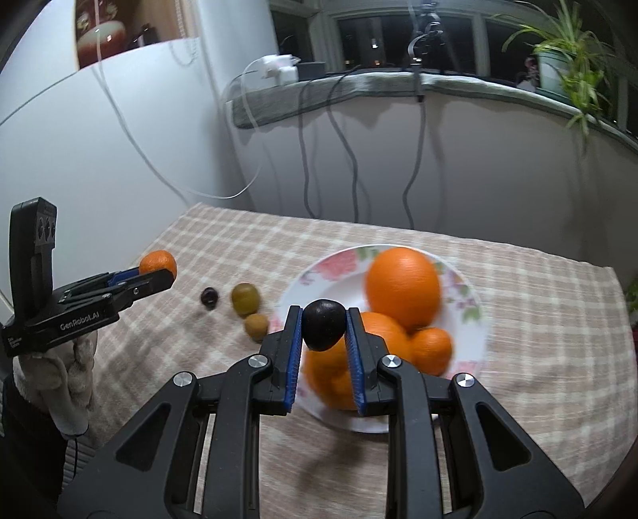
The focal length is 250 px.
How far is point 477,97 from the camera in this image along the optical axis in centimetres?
27.8

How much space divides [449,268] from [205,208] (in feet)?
1.497

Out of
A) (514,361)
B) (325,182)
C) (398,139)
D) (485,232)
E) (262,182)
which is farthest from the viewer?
(262,182)

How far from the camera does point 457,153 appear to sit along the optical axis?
14.43 inches

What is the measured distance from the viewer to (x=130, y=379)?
192mm

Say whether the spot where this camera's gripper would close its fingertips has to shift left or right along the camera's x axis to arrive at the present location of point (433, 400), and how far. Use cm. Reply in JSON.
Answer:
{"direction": "right", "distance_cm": 3.5}

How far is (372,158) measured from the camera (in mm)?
451

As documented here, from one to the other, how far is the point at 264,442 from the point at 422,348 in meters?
0.141

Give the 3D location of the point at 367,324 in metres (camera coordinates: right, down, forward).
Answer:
(0.028, 0.044, 0.144)

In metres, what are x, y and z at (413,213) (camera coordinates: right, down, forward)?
(0.195, -0.082, 0.491)

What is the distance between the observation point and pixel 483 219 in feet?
1.377

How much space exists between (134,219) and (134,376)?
31.1 cm

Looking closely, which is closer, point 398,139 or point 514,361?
point 514,361

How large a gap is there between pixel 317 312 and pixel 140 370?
0.252m

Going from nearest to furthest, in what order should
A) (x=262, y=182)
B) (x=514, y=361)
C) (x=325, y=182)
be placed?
(x=514, y=361) → (x=325, y=182) → (x=262, y=182)

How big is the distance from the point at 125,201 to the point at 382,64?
1197mm

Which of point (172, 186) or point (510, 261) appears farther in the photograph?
point (172, 186)

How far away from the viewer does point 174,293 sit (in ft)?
0.971

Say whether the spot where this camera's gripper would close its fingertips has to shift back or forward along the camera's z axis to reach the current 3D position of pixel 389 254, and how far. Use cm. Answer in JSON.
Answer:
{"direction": "forward", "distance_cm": 6.4}

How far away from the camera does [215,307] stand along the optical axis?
266mm

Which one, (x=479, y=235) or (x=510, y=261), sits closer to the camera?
(x=510, y=261)

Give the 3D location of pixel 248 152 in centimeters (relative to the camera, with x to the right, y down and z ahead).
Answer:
(-18.2, -25.1, 56.3)

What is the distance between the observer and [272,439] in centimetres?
14.9

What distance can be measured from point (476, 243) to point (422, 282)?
0.169 m

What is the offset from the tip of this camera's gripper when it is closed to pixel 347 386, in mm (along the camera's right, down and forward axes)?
(13, 37, -8)

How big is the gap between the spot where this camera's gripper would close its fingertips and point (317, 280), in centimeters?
10.9

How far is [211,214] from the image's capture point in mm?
442
